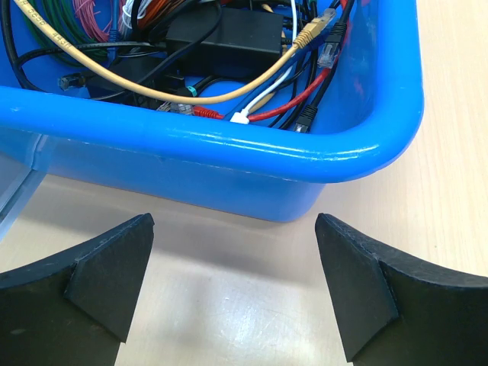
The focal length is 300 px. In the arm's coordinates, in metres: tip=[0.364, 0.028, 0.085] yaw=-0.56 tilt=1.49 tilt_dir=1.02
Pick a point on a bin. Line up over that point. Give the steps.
Bin: pixel (229, 160)
Spot straight below the gripper: (234, 219)
Offset right in the picture ≈ 0.002 m
Offset up in the picture ≈ 0.001 m
Picture right, in the arm's axes = (cos(yaw), sin(yaw)) = (cos(-0.56), sin(-0.56)) = (0.847, -0.531)
Picture up, in the arm's axes = (-sin(yaw), cos(yaw)) = (0.531, 0.847)
Move = offset right × picture right + offset up × picture up = 0.002 × (0.847, -0.531) + 0.001 × (0.531, 0.847) = (0.002, 0.000) m
Goal = tip + move = (0.364, 0.028) + (0.002, 0.000) = (0.366, 0.028) m
Length of the move = √(0.002² + 0.000²) = 0.002 m
Lined up before moving (within 0.02 m)? 0.002 < 0.02, so yes
